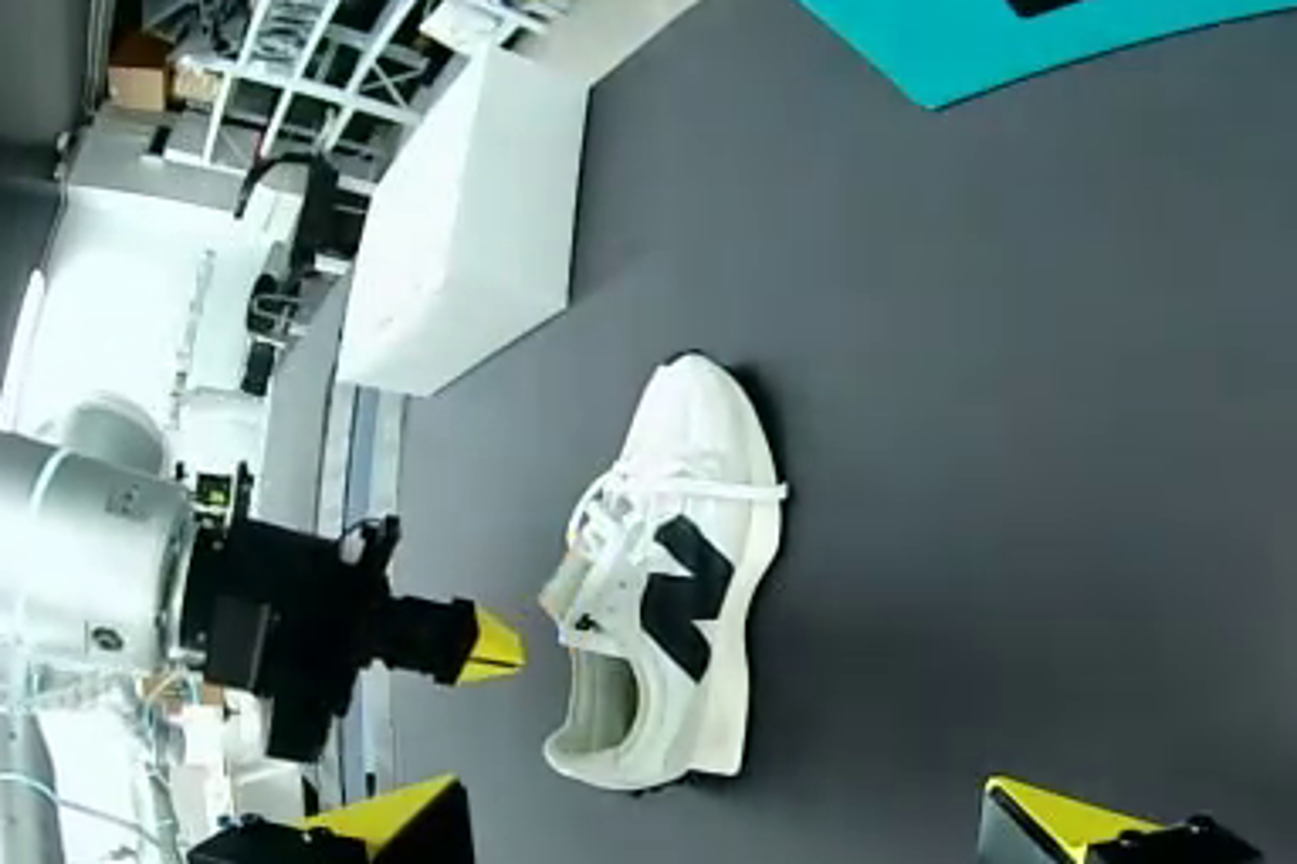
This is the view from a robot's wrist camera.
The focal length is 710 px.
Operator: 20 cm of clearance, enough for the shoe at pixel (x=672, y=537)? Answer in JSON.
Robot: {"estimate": true}
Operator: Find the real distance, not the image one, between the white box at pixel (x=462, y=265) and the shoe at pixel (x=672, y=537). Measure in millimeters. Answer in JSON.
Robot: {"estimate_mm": 360}
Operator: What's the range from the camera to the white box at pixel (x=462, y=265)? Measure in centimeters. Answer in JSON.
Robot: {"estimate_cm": 59.1}
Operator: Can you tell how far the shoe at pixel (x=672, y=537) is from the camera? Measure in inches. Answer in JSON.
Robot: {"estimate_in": 17.2}
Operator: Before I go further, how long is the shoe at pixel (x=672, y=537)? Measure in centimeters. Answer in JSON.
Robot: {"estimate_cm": 28.3}
